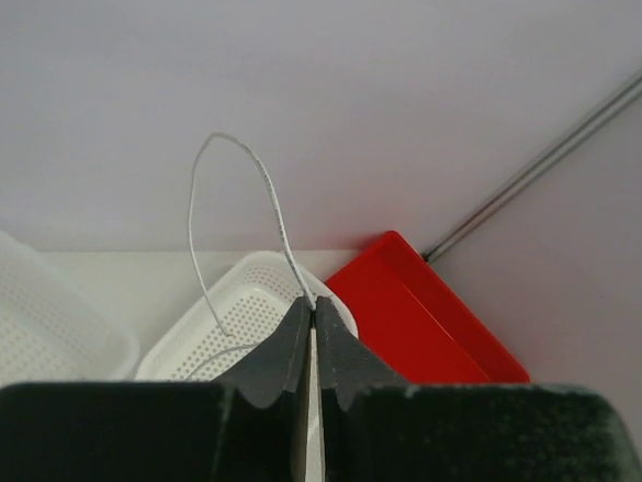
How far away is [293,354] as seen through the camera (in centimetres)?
9.3

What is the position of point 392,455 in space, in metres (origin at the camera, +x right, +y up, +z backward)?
(0.005, -0.015, -0.030)

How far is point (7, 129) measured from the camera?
454 millimetres

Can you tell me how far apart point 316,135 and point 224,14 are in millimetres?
226

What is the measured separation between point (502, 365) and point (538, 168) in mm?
427

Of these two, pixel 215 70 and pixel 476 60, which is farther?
pixel 476 60

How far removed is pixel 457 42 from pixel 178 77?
35.3cm

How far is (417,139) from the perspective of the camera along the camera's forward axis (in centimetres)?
71.2

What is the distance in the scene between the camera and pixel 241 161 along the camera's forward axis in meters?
0.619

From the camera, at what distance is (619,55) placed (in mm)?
699

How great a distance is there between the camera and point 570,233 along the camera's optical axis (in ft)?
2.845

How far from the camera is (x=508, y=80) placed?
0.661m

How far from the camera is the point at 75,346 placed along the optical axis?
562 millimetres

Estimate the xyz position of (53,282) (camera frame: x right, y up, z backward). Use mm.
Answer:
(-337, -52, -533)

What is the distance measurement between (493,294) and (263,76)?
2.489ft

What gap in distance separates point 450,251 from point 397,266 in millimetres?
193

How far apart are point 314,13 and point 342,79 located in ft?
0.340

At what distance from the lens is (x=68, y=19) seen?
1.262 feet

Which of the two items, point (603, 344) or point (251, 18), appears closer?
point (251, 18)

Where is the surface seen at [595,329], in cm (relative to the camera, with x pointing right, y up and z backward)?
(53.2, -17.2, -82.6)

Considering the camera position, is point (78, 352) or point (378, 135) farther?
point (378, 135)

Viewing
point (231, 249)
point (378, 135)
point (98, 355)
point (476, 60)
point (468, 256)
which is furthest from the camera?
point (468, 256)

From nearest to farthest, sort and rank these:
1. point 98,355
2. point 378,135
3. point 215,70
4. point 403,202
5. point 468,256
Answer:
point 215,70 → point 98,355 → point 378,135 → point 403,202 → point 468,256
